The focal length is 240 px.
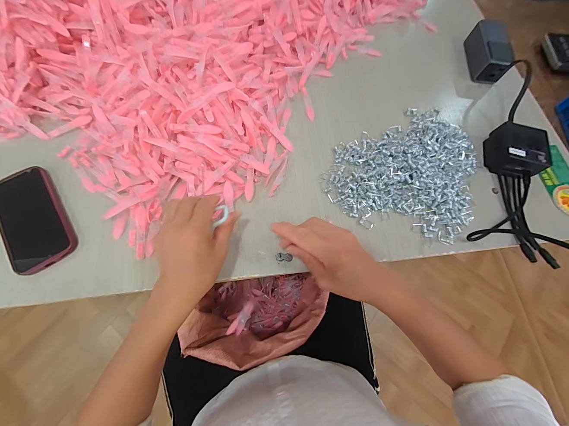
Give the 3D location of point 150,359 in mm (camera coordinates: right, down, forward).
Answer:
(-147, 160, 262)

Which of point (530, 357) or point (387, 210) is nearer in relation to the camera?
point (387, 210)

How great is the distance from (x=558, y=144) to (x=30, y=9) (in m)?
0.93

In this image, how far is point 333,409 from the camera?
26.8cm

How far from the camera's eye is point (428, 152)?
16.29 inches

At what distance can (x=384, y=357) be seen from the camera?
0.97m

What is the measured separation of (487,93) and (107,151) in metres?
0.72

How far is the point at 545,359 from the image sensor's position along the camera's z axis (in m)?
0.96

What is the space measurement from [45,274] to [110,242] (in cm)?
9.3

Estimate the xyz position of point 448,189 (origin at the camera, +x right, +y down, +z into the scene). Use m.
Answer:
(0.271, -0.039, 0.395)

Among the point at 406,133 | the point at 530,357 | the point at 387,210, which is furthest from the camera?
the point at 530,357

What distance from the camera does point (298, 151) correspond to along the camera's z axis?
1.399 feet

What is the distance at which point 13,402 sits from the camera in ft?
2.83

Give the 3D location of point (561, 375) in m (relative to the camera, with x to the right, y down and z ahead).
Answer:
(1.093, 0.642, 0.947)

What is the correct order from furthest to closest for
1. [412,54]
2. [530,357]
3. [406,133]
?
[530,357]
[412,54]
[406,133]

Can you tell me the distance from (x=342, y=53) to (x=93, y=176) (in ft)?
1.73

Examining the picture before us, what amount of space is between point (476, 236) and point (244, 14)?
53.3 cm

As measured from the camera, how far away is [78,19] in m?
0.41

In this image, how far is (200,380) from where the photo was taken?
1.684 ft

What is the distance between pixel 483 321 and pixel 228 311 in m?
1.10

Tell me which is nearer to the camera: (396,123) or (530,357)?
(396,123)

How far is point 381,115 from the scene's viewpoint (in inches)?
17.99

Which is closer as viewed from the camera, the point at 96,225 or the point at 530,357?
the point at 96,225
